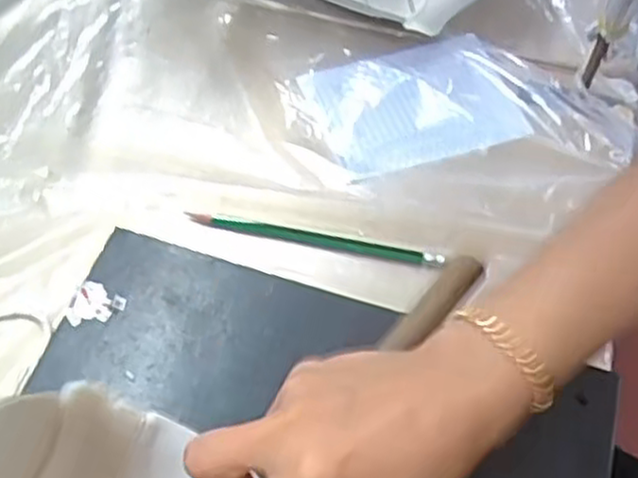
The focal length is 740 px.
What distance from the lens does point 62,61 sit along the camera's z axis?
55.1cm

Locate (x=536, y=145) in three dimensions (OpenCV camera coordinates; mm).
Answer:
(151, -65, 516)

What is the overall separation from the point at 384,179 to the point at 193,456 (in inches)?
10.15

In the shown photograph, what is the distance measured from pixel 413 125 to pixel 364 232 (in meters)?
0.096

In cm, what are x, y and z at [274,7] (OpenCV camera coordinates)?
(-3.6, -18.6, 59.6)

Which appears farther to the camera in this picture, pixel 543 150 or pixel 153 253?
pixel 543 150

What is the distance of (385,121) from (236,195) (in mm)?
120

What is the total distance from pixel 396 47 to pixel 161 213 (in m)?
0.223

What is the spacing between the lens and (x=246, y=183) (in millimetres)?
492

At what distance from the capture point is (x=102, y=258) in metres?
0.439

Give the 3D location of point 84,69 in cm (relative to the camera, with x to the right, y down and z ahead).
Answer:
(-17.3, -12.5, 54.8)

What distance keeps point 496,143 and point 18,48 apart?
14.15 inches

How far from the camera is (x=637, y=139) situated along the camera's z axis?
0.528 metres

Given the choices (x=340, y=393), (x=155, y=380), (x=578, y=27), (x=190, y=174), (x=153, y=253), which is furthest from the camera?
(x=578, y=27)

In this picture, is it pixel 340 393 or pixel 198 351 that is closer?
pixel 340 393

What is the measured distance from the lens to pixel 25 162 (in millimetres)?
495

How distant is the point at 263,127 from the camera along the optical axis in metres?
0.522

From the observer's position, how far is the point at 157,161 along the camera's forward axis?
0.498 metres

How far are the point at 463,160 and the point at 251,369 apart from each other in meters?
0.210

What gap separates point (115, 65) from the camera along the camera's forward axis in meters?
0.549

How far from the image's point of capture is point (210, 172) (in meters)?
0.494

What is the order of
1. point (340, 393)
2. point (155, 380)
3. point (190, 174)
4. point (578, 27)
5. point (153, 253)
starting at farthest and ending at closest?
point (578, 27) → point (190, 174) → point (153, 253) → point (155, 380) → point (340, 393)

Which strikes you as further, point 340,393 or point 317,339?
point 317,339
